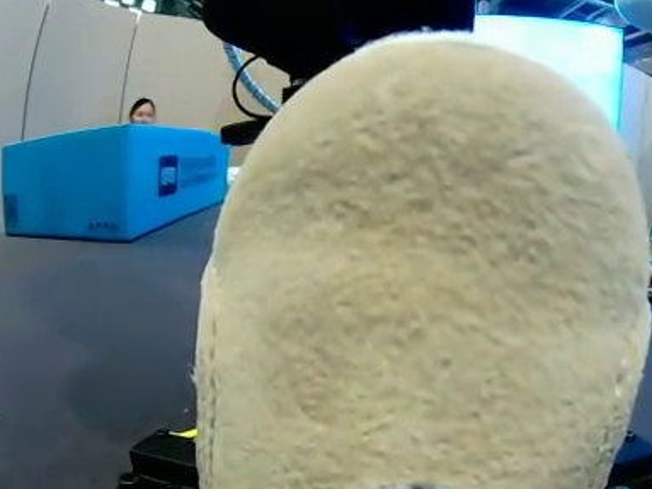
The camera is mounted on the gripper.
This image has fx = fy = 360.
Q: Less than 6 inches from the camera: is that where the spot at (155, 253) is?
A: No.
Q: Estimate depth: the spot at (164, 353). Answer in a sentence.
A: The distance from the camera to the spot at (164, 353) is 7.3 inches.
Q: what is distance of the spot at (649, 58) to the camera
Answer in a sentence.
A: In camera coordinates, the spot at (649, 58) has a depth of 93.2 inches.
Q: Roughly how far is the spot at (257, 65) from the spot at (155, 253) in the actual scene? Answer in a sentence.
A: The vector from the spot at (257, 65) to the spot at (155, 253) has a length of 101.1 inches.
